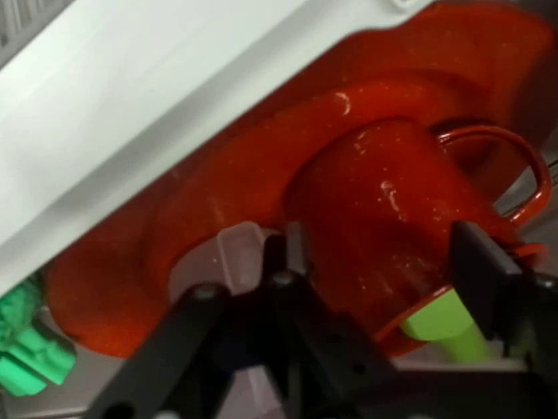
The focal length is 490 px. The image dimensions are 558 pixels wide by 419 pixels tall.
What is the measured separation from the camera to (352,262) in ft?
0.633

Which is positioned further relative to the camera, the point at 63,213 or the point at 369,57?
the point at 369,57

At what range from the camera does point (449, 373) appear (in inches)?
3.77

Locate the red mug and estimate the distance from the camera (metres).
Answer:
[386,192], 0.194 metres

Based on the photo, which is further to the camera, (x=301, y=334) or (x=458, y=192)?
(x=458, y=192)

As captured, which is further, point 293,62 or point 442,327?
point 442,327

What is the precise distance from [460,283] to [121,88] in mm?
121

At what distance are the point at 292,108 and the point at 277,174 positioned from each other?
36 millimetres

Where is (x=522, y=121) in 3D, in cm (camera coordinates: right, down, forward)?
(11.8, -4.3, 23.4)

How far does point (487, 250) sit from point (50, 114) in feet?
0.441

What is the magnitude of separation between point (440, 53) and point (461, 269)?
7.8cm

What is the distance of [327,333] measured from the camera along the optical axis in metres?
0.096

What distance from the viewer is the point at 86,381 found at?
251mm

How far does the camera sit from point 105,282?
0.679 ft

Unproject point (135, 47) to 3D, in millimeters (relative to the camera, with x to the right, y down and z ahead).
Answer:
(-39, -44, 134)

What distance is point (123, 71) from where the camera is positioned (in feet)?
0.438

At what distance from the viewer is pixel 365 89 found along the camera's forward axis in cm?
18.6

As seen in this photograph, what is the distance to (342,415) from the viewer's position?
0.275 feet
